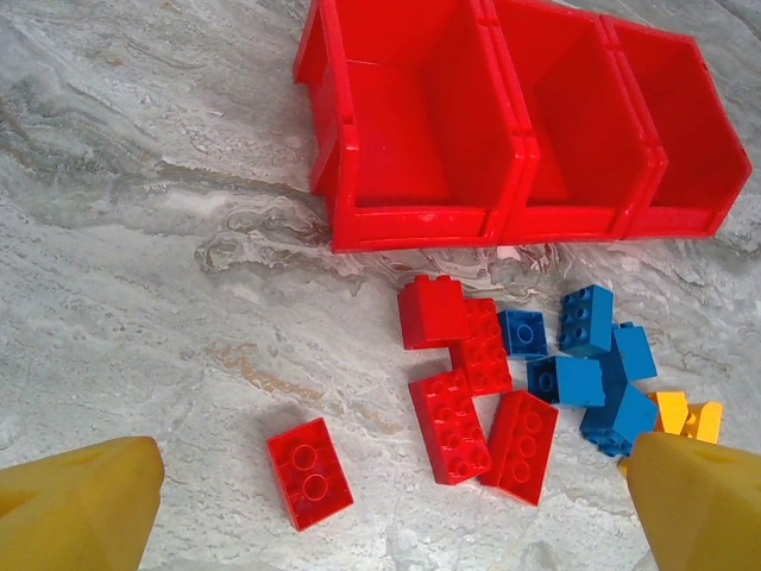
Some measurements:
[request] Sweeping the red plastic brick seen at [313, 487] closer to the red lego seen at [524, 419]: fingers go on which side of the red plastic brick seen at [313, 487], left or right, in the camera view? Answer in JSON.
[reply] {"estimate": "left"}
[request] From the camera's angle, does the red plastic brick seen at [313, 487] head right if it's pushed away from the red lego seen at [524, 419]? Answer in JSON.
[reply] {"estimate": "no"}
